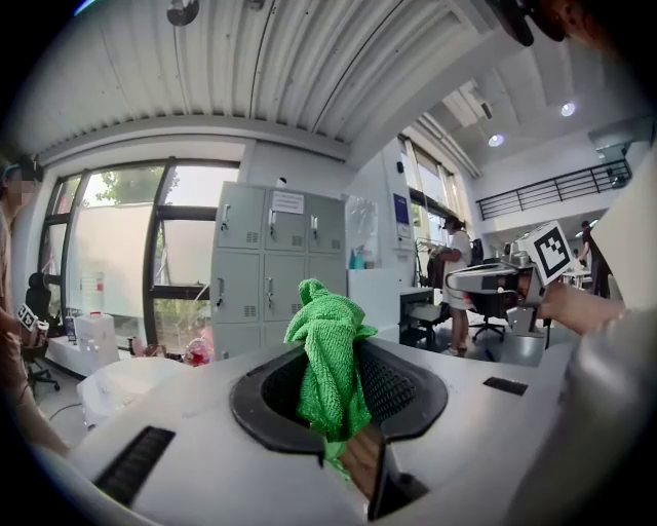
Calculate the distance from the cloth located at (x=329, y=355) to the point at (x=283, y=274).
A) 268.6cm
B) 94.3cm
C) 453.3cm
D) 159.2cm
B)
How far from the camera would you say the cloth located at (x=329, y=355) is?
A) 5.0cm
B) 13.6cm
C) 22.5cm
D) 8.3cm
D)
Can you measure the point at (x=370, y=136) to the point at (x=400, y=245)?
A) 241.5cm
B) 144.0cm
B)
